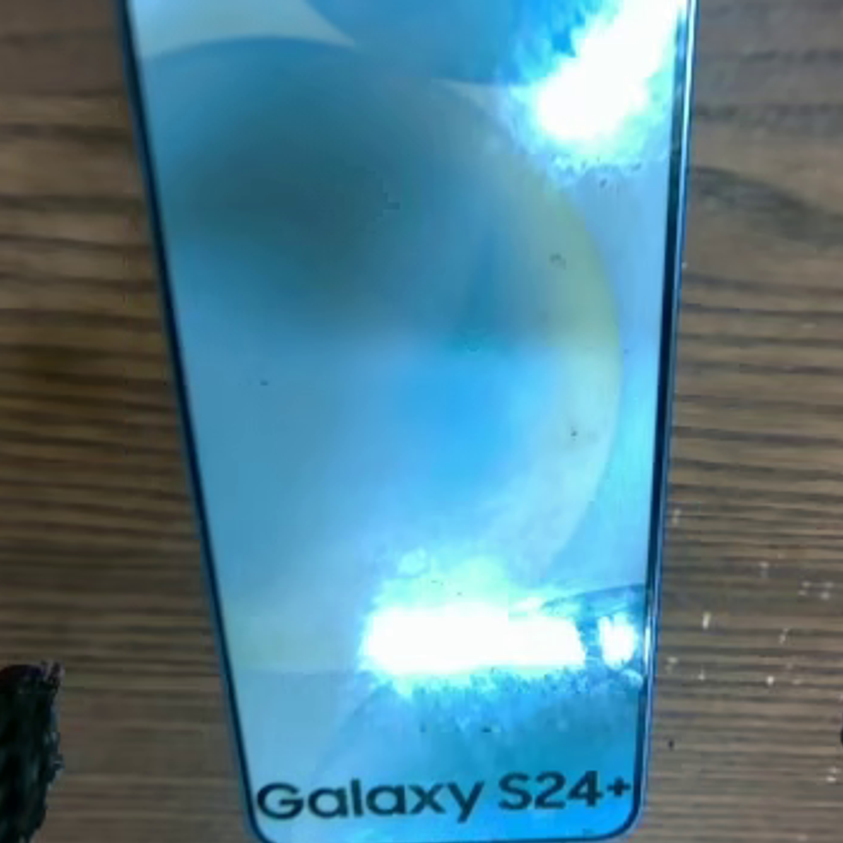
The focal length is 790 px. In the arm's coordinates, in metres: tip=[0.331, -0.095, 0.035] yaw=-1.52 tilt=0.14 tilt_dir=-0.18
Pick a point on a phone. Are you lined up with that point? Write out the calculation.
Phone: pixel (413, 562)
Where the gripper would land: (421, 569)
Offset right in the image ≈ -0.001 m
Offset up in the image ≈ 0.001 m
Image right, in the arm's axes = (cos(yaw), sin(yaw)) = (cos(-1.52), sin(-1.52)) = (0.051, -0.999)
Image up, in the arm's axes = (-sin(yaw), cos(yaw)) = (0.999, 0.051)
Move = offset right * image right + offset up * image up = -0.001 * (0.051, -0.999) + 0.001 * (0.999, 0.051) = (0.001, 0.001) m
Target = tip + move = (0.331, -0.095) + (0.001, 0.001) = (0.332, -0.094) m
Distance to move = sqrt(0.001^2 + 0.001^2) = 0.001 m
Lined up (within 0.02 m)? 0.001 < 0.02, so yes
